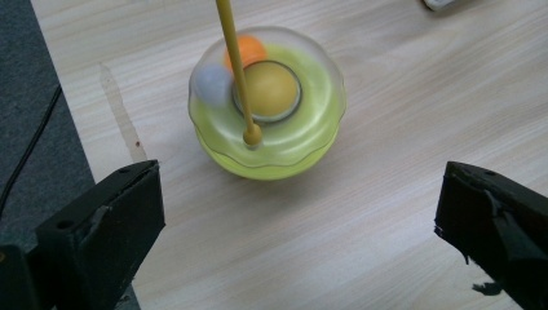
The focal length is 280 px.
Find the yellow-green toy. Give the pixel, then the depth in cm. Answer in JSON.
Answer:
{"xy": [266, 107], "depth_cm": 14.5}

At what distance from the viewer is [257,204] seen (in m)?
0.19

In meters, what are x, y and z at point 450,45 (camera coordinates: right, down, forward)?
(0.147, -0.090, 0.229)

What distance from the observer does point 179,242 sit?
0.18 metres

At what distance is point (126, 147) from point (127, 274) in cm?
14.1

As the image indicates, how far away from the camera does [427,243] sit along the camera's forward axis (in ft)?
0.65

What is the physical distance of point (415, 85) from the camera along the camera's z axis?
0.720ft

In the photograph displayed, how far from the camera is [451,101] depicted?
22.0 cm

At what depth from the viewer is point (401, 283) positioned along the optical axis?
19.1 cm

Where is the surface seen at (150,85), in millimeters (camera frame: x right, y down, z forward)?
(-88, -50, 202)

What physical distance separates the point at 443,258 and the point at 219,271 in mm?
157

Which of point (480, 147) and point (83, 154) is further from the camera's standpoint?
point (83, 154)

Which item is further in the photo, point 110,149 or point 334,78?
point 110,149

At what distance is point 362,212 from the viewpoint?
198 millimetres

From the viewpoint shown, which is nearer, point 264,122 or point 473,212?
point 473,212

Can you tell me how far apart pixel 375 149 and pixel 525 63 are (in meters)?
0.15

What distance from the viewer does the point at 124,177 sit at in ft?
0.25

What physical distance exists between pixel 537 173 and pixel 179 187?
269 mm
